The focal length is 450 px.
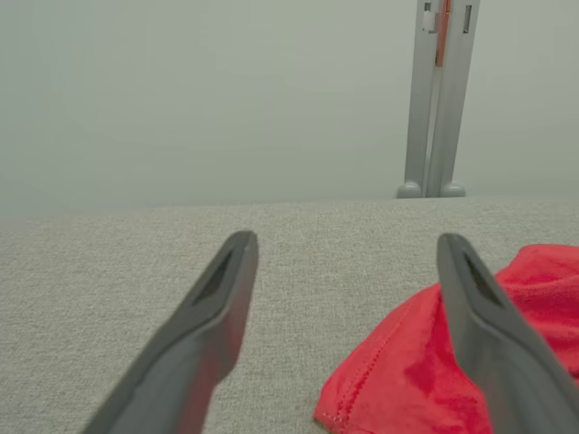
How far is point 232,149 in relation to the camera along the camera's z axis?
0.69 metres

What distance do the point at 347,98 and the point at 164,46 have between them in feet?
0.84

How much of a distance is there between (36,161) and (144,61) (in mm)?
236

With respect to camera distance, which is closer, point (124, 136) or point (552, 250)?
point (552, 250)

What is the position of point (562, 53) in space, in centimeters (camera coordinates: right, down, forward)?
(37.9, -22.8, 58.5)

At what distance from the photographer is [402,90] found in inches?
24.94

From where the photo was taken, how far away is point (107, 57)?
62.7 centimetres

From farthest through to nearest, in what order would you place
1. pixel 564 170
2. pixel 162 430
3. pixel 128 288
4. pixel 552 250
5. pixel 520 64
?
pixel 564 170
pixel 520 64
pixel 128 288
pixel 552 250
pixel 162 430

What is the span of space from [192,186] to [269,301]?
477 millimetres

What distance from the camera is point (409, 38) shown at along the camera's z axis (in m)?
0.60

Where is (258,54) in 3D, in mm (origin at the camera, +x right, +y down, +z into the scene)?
(-41, -221, 617)

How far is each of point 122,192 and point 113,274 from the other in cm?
44.2

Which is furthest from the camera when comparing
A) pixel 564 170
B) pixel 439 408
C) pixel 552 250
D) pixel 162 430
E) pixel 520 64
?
pixel 564 170

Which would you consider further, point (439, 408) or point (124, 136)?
point (124, 136)

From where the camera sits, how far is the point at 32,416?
22.0cm

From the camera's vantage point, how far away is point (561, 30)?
22.49 inches

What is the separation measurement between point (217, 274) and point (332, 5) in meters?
0.57

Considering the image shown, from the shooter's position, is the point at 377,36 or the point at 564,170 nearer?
the point at 377,36

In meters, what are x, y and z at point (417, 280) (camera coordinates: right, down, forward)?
(0.083, 0.040, 0.281)

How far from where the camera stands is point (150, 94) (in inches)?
25.59

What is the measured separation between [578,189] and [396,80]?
0.35 metres

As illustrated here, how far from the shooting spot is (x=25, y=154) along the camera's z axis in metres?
0.70

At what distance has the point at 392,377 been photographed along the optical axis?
0.20m
